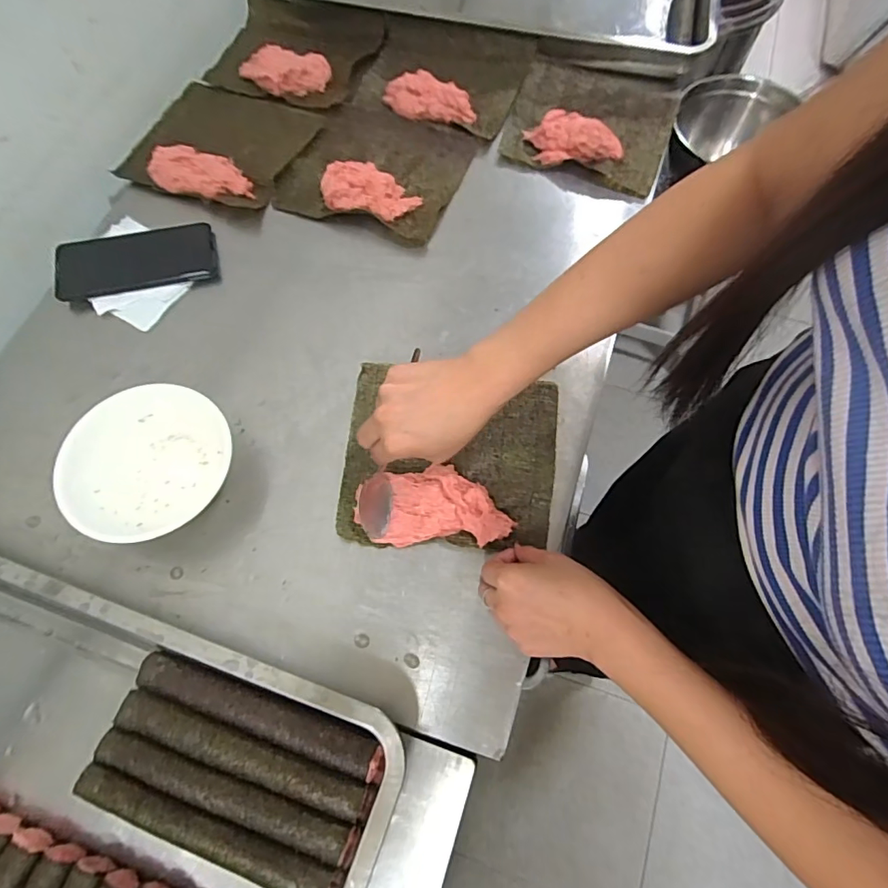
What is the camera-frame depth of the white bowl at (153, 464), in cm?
45.9
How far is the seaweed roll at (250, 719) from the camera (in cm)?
39.6
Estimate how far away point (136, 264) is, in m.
0.557
